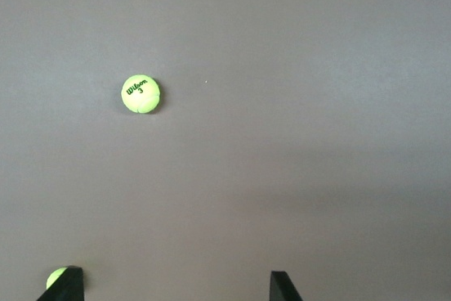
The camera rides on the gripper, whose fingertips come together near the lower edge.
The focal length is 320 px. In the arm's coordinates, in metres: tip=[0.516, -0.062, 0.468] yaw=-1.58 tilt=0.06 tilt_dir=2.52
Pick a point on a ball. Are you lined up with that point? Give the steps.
Ball: at (140, 91)
Spot straight below the gripper: (199, 168)
Error right in the picture ≈ -0.097 m
Error up in the picture ≈ 0.144 m
Picture right, in the arm's axes = (cos(yaw), sin(yaw)) = (cos(-1.58), sin(-1.58)) = (-0.009, -1.000)
Picture up, in the arm's axes = (-sin(yaw), cos(yaw)) = (1.000, -0.009)
Move = error right * picture right + error up * picture up = -0.097 * (-0.009, -1.000) + 0.144 * (1.000, -0.009) = (0.145, 0.096) m
Target = tip + move = (0.516, -0.062) + (0.145, 0.096) = (0.661, 0.034) m
Distance to move = sqrt(0.145^2 + 0.096^2) = 0.174 m
Lined up (within 0.02 m)? 0.174 >= 0.02, so no
